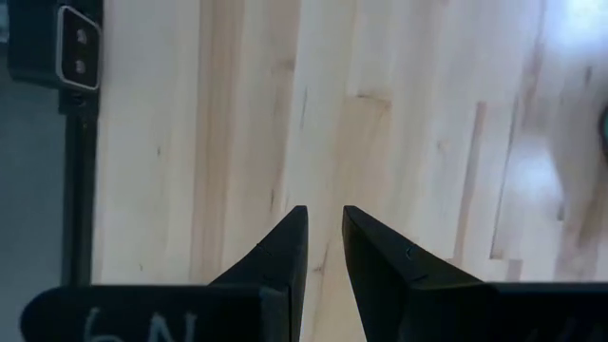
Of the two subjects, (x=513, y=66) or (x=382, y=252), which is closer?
(x=382, y=252)

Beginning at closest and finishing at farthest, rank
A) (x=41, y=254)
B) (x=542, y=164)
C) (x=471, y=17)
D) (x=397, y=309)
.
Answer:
(x=397, y=309) < (x=41, y=254) < (x=471, y=17) < (x=542, y=164)

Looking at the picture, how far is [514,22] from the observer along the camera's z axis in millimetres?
290

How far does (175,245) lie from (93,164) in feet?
0.28

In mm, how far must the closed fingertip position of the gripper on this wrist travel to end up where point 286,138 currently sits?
156

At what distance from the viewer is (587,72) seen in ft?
1.03

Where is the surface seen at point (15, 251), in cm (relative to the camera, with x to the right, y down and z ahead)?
(-20.8, 5.8, 22.4)

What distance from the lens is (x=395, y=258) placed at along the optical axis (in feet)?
0.23

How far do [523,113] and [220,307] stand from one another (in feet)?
1.18

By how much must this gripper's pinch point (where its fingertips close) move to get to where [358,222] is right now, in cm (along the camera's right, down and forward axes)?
(0.6, -0.3, -1.8)

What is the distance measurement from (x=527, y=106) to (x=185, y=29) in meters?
0.32

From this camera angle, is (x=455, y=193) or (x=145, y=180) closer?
(x=145, y=180)

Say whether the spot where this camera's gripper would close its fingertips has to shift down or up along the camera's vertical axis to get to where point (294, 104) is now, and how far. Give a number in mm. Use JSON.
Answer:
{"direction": "up", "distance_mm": 73}

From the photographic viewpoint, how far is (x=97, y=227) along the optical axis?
0.23 meters

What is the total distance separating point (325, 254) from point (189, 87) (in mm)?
177

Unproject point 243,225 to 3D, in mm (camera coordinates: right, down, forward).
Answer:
(-48, 45, 257)

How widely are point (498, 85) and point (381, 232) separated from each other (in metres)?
0.28

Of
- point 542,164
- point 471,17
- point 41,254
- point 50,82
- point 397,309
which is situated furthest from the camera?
point 542,164

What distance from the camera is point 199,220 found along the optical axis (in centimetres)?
24.9

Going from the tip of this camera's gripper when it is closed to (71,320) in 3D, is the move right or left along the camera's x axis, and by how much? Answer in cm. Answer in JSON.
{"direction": "left", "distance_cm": 3.6}

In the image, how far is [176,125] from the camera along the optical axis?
23.7 centimetres

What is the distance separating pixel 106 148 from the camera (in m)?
0.23

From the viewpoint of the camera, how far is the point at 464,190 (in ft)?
0.98

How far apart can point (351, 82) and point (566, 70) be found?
0.23 m

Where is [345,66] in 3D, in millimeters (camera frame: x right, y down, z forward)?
(36, -88, 260)

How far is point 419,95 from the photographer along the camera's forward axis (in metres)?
0.28

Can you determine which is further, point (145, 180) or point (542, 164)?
point (542, 164)
